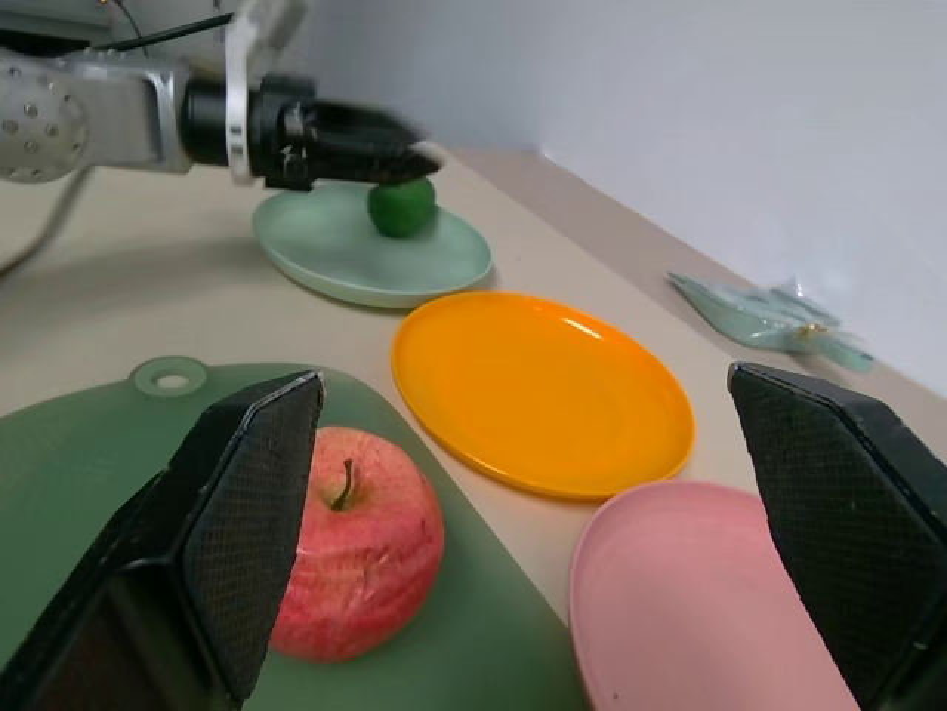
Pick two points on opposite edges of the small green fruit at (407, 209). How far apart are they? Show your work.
Real span: about 5.8 cm
Endpoints: (369, 215), (435, 205)
Span in pixels = sqrt((435 - 369)^2 + (215 - 205)^2) = 67 px
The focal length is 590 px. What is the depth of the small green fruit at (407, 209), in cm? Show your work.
Depth = focal length * real span / span in pixels = 590 * 5.8 / 67 = 51.1 cm
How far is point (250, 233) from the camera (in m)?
0.47
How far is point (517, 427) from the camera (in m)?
0.35
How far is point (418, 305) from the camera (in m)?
0.43
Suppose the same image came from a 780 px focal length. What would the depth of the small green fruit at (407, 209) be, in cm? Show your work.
Depth = focal length * real span / span in pixels = 780 * 5.8 / 67 = 67.5 cm
